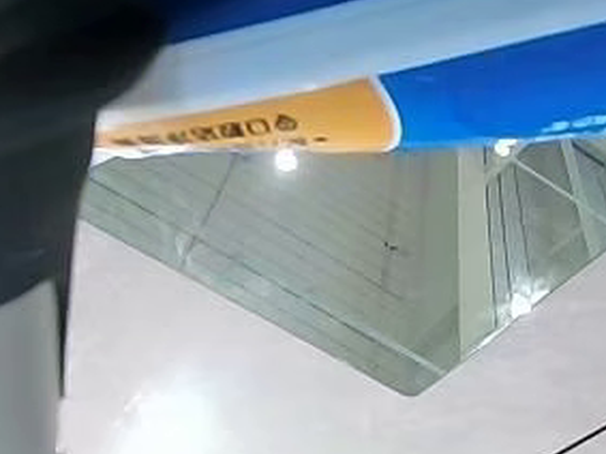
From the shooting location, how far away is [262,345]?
75.9cm

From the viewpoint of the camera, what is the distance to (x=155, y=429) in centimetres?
89.6

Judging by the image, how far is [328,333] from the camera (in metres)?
0.738

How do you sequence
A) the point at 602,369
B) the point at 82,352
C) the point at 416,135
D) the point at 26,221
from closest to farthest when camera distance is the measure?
the point at 26,221, the point at 416,135, the point at 602,369, the point at 82,352

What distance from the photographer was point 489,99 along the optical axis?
100 mm

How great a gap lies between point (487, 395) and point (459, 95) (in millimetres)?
695

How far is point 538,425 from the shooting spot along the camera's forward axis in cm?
75.2

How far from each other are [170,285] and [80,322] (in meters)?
0.139

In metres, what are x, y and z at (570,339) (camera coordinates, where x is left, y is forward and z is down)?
(-0.261, 0.667, 0.109)

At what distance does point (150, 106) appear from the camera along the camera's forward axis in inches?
3.79

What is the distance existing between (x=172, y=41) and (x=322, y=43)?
2.0cm

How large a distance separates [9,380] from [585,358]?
683 mm

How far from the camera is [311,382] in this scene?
780 millimetres

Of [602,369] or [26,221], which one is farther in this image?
[602,369]

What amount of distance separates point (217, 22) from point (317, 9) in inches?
0.54

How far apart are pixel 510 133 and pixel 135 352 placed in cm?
74.9

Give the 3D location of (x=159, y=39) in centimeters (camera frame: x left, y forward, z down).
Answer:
(1.6, 7.4, -2.1)

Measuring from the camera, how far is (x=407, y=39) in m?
0.084

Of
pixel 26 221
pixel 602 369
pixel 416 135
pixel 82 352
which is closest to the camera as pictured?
pixel 26 221

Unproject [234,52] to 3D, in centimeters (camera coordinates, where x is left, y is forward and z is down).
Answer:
(0.9, 8.8, -2.3)

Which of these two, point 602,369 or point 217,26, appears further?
point 602,369

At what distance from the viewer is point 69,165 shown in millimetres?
74
